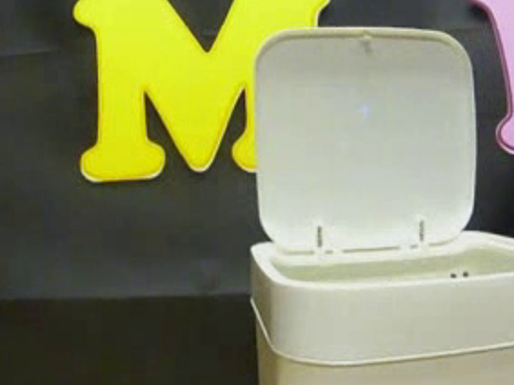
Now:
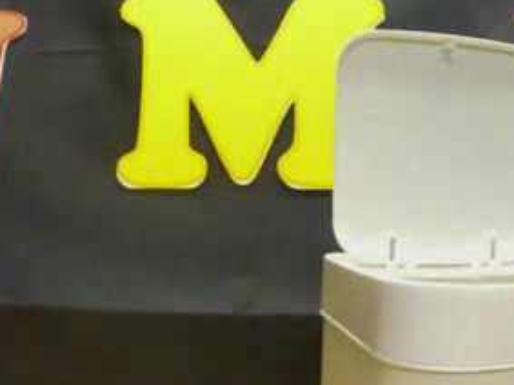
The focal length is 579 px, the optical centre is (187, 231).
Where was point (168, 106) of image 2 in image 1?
[124, 101]
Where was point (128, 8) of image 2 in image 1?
[80, 8]
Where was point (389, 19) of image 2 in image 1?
[334, 0]
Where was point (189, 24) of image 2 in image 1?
[139, 20]
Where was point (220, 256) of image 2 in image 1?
[185, 241]
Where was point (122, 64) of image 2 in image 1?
[79, 63]
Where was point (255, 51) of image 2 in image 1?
[204, 42]
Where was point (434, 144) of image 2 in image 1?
[358, 134]
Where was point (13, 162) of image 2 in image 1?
out of view
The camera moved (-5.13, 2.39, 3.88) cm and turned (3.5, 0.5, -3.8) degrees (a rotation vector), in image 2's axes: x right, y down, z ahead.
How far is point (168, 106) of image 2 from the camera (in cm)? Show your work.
Same point in image 1: (124, 101)
Lens distortion: too large to triangulate
Depth ≈ 67.8 cm
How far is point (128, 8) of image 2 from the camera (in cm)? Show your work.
Same point in image 1: (80, 8)
Lens distortion: too large to triangulate
Depth ≈ 68.8 cm
